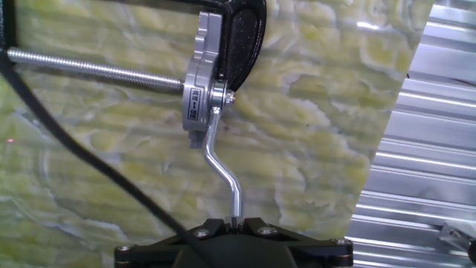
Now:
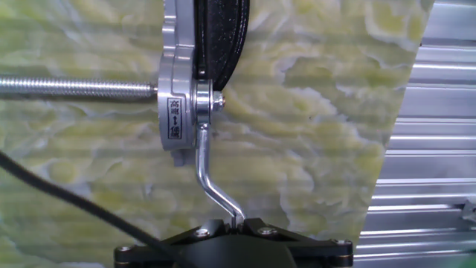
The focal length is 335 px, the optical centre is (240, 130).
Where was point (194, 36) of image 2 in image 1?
[219, 46]
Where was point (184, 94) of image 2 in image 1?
[203, 87]
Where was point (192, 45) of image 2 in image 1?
[216, 53]
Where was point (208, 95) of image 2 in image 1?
[222, 91]
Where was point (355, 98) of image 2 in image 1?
[347, 114]
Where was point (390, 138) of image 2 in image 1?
[376, 153]
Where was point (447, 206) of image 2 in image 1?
[426, 225]
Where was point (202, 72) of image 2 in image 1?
[221, 75]
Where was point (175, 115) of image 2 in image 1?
[194, 101]
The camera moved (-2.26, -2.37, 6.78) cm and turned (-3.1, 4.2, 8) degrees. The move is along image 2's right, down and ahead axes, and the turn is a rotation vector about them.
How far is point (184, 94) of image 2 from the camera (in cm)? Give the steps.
In image 1: (203, 87)
Lens distortion: small
With the camera's turn undone = (203, 87) rotated by (3.1, -4.2, -8) degrees = (171, 75)
Parallax in y = 75 - 94 = -19 px
Pixels from centre = 75 - 130 = -55 px
Depth = (focal length × move down - pixels from centre × move ahead) / parallax = (335 × (-2.37) - (-55) × 6.78) / (-19) = (-793.95 - (-372.9)) / (-19) = -421.05 / (-19) = 22.2 cm
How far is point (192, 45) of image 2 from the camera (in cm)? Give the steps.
In image 1: (216, 53)
Lens distortion: small
With the camera's turn undone = (216, 53) rotated by (3.1, -4.2, -8) degrees = (179, 39)
Parallax in x = 179 - 192 = -13 px
Pixels from centre = 179 - 240 = -61 px
Depth = (focal length × move right - pixels from centre × move ahead) / parallax = (335 × (-2.26) - (-61) × 6.78) / (-13) = (-757.1 - (-413.58)) / (-13) = -343.52 / (-13) = 26.4 cm
